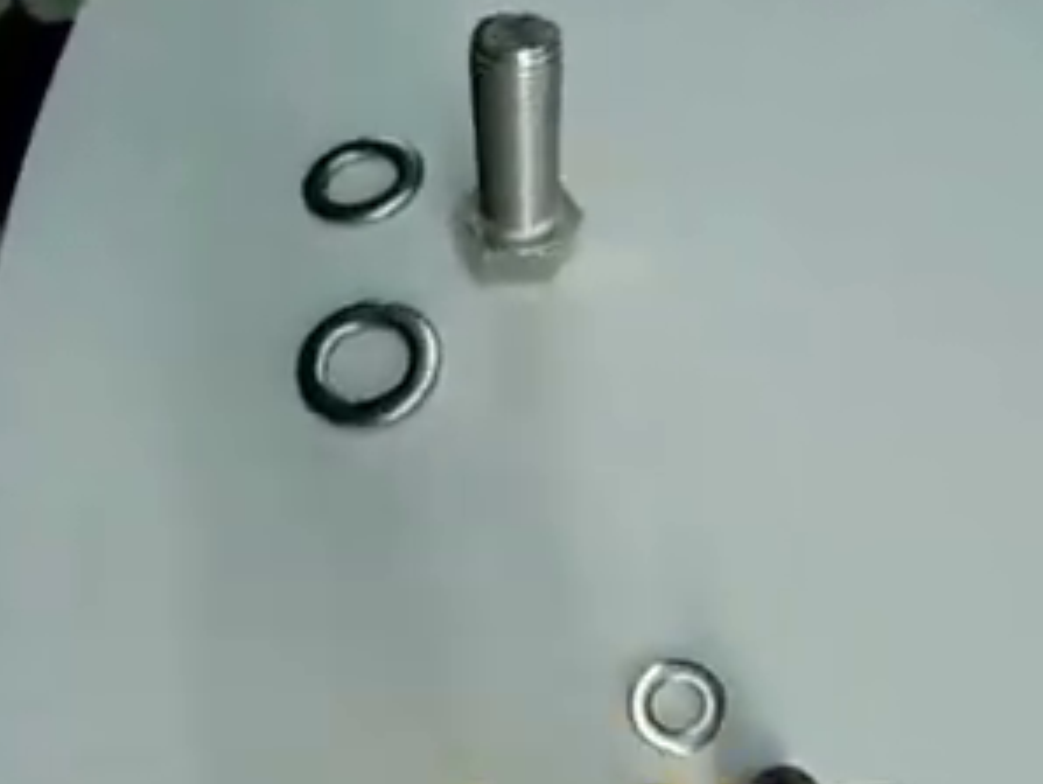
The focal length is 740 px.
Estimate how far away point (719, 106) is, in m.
0.218
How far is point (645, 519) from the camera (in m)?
0.160
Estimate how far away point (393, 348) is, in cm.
17.8
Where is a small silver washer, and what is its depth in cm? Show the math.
Position in the image: (663, 677)
Opposite edges: (644, 739), (711, 672)
Size in the image = √((711 − 644)² + (739 − 672)²) = 95 px
True size ≈ 1.9 cm
Distance = focal length × true size ÷ size in the image = 740 × 1.9 ÷ 95 = 14.8 cm
